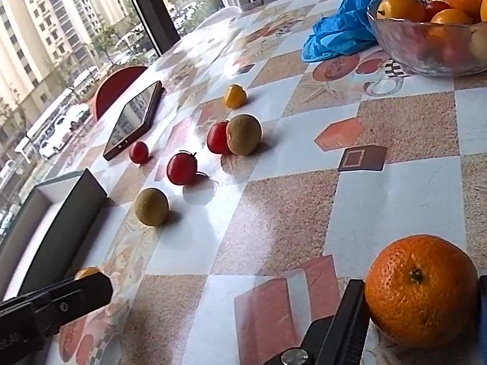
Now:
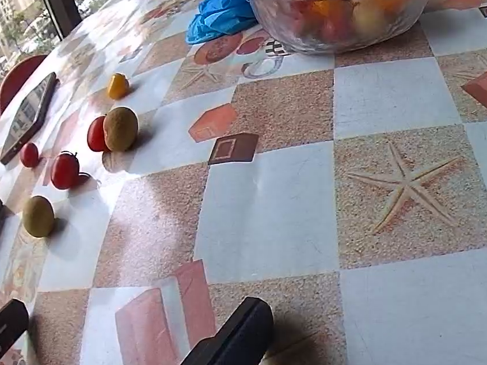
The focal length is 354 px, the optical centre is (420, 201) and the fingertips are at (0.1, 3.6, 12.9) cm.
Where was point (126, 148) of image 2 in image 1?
[249, 152]
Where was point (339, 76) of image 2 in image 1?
[460, 98]
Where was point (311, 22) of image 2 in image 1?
[432, 46]
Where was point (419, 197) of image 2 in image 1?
out of view
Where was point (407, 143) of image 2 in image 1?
out of view
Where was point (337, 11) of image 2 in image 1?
[457, 37]
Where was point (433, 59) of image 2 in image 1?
out of view
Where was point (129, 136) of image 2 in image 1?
[252, 141]
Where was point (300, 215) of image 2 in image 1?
[431, 220]
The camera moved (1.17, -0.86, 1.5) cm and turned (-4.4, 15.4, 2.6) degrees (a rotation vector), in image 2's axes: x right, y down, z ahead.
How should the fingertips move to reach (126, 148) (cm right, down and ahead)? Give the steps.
Same point in image 1: (249, 152)
Lens distortion: too large to triangulate
Estimated depth ~ 16.1 cm
Right of the camera ~ -18.1 cm
Down from the camera ~ -3.2 cm
From the fingertips = (right, down, depth) - fingertips = (-18.1, -3.2, 16.1) - (0.1, 3.6, 12.9) = (-18.2, -6.8, 3.2) cm
If I closed now, would that point be between the fingertips? no
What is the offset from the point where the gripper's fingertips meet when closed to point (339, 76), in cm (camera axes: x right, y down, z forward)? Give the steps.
Same point in image 1: (460, 98)
Lens distortion: too large to triangulate
Estimated depth ~ 19.6 cm
Right of the camera ~ -4.8 cm
Down from the camera ~ -7.4 cm
From the fingertips = (right, down, depth) - fingertips = (-4.8, -7.4, 19.6) - (0.1, 3.6, 12.9) = (-4.9, -11.0, 6.7) cm
If I closed now, would that point be between the fingertips? no
